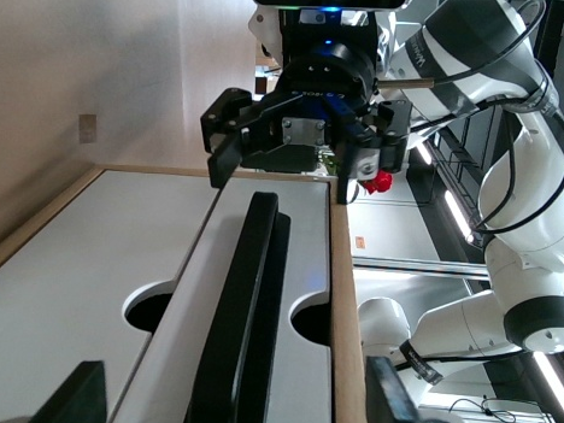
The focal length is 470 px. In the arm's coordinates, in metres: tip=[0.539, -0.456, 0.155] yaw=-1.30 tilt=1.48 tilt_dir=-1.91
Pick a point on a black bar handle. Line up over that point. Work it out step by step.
Black bar handle: at (240, 334)
Spot straight below the gripper: (234, 369)
Error right in the image: about 0.015 m
Error up in the image: about 0.000 m
Image right, in the arm's axes = (cos(yaw), sin(yaw)) = (cos(-1.30), sin(-1.30)) = (0.267, -0.964)
Image up, in the arm's axes = (-sin(yaw), cos(yaw)) = (0.964, 0.267)
Move = error right * image right + error up * image up = 0.015 * (0.267, -0.964) + 0.000 * (0.964, 0.267) = (0.004, -0.014) m
New position = tip + move = (0.539, -0.456) + (0.004, -0.014) = (0.543, -0.470) m
Distance to move = sqrt(0.004^2 + (-0.014)^2) = 0.015 m
Lined up to begin with (within 0.02 m)? 0.015 < 0.02, so yes
